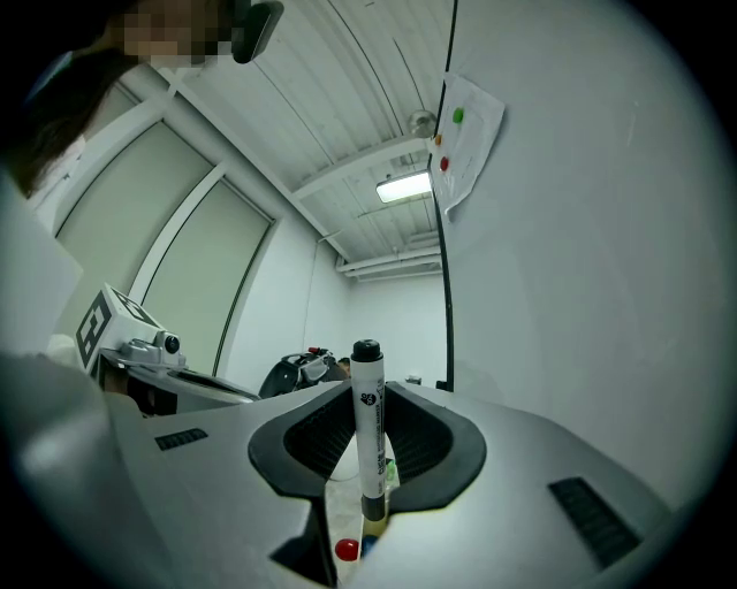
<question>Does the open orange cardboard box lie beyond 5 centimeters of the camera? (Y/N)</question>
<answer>No open orange cardboard box in view</answer>
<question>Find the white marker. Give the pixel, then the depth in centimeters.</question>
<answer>column 365, row 404, 9 centimeters</answer>
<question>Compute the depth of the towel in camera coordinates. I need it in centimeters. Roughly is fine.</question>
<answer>No towel in this image</answer>
